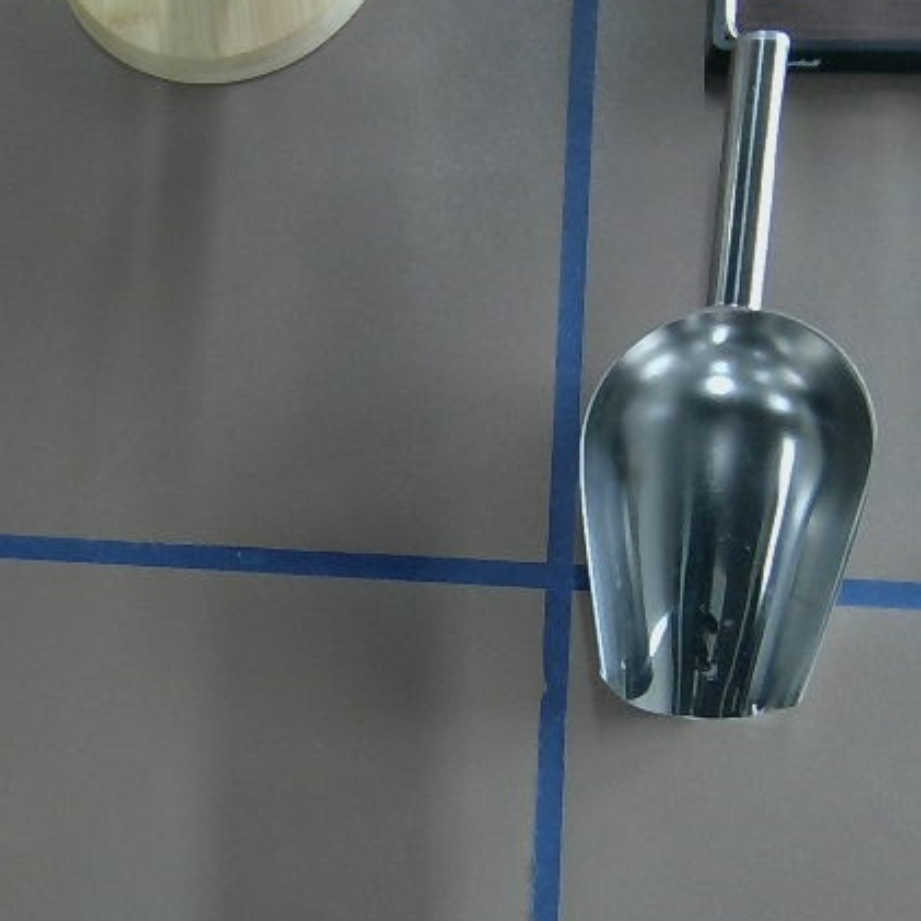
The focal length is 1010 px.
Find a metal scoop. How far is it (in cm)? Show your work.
Position in the image: (729, 427)
Edges: (624, 355), (869, 402)
Apparent span = √((869 − 624)² + (402 − 355)²) = 249 px
Physical span ≈ 8.1 cm
Depth = focal length × physical span ÷ apparent span = 1010 × 8.1 ÷ 249 = 32.9 cm
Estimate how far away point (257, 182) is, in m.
0.424
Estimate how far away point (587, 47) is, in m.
0.412
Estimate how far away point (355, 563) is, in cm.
40.2
